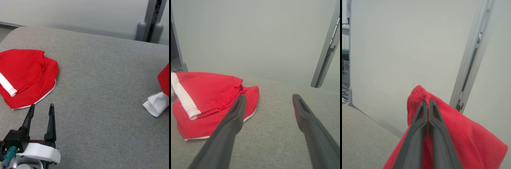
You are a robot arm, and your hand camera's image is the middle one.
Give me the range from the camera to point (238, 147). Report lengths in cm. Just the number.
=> 21.0
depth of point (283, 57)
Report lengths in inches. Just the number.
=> 26.5
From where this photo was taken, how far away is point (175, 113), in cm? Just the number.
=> 23.8
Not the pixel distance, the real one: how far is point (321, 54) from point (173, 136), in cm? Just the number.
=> 68.7
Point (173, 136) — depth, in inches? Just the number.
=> 9.2
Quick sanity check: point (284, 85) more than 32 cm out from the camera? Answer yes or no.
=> Yes.
